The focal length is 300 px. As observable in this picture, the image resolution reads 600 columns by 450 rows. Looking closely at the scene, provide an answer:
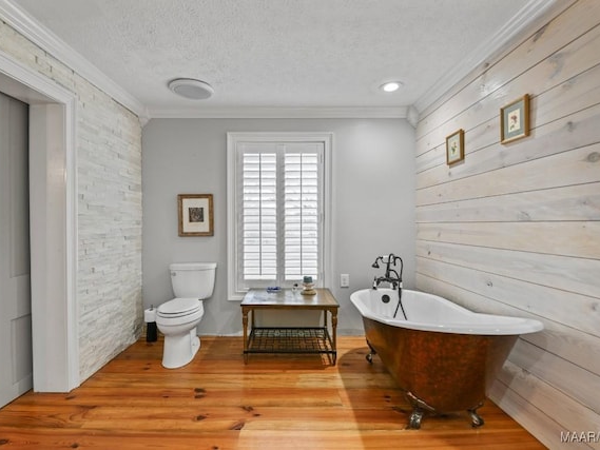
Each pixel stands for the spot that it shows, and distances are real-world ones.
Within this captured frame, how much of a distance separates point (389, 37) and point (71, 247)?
8.52 feet

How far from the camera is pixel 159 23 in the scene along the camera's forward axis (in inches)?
69.7

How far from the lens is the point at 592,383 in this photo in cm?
141

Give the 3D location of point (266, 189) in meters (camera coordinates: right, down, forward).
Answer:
(-0.36, -0.37, 3.14)

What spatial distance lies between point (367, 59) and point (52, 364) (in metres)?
3.15

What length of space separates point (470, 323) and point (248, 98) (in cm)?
261

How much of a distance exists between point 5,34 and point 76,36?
0.35m

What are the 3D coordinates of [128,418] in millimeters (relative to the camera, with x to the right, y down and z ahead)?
(-1083, 1222, 1857)

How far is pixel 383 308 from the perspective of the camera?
2733mm

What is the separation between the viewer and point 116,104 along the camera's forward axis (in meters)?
2.67

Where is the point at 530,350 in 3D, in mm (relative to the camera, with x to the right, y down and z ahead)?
(1302, 709, 1737)

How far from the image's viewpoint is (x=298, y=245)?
3167 millimetres

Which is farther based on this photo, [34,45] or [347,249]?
[347,249]

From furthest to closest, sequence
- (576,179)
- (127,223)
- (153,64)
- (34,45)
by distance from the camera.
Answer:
(127,223) → (153,64) → (34,45) → (576,179)

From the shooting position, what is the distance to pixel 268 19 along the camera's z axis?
174 cm

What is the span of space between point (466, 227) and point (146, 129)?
124 inches

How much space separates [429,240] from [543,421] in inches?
60.5

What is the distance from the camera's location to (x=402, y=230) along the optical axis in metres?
3.20

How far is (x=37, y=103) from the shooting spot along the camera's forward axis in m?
2.03

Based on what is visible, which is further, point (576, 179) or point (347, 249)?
point (347, 249)

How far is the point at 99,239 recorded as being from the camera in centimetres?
240

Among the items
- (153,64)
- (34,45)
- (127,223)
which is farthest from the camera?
(127,223)

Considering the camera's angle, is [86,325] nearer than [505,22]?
No
